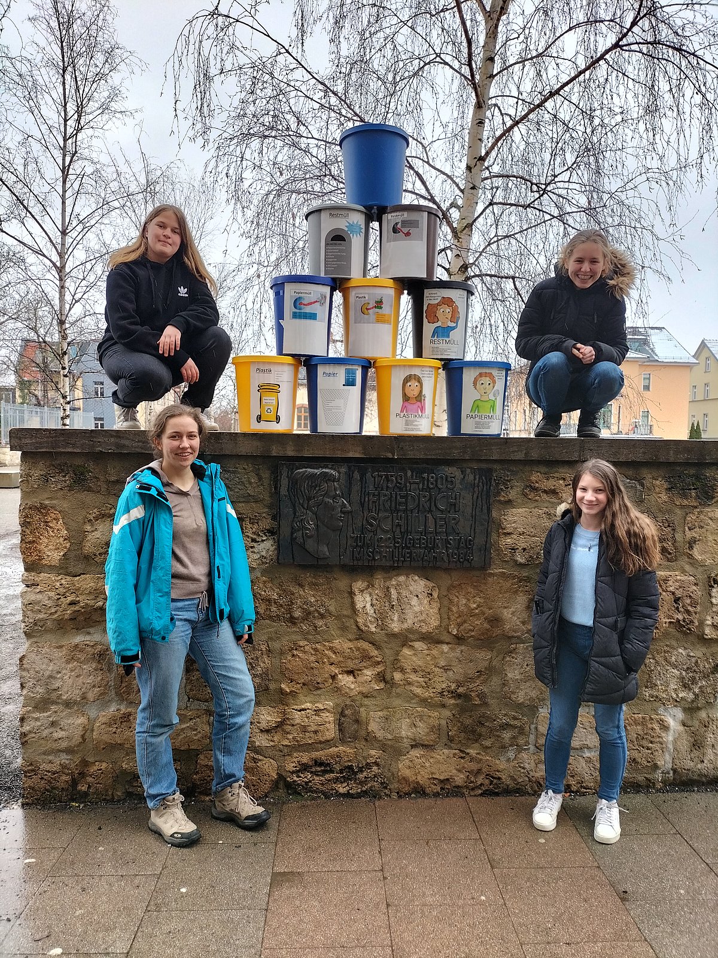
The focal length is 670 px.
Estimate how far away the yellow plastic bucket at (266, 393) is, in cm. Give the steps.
Opposite edges: (266, 355), (266, 431)
True size: about 32.5 cm
Apparent size = 431 - 355 = 76 px
Depth = focal length * true size / apparent size = 670 * 32.5 / 76 = 286.5 cm
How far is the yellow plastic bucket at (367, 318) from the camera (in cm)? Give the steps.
Opposite edges: (370, 278), (370, 360)
True size: about 36.2 cm
Apparent size = 360 - 278 = 82 px
Depth = focal length * true size / apparent size = 670 * 36.2 / 82 = 295.8 cm
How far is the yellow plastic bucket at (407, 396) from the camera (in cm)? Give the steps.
Opposite edges: (407, 358), (407, 434)
True size: about 32.6 cm
Apparent size = 434 - 358 = 76 px
Depth = focal length * true size / apparent size = 670 * 32.6 / 76 = 287.4 cm
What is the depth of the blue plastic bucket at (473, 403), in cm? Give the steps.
Opposite edges: (477, 360), (477, 436)
True size: about 33.3 cm
Apparent size = 436 - 360 = 76 px
Depth = focal length * true size / apparent size = 670 * 33.3 / 76 = 293.6 cm
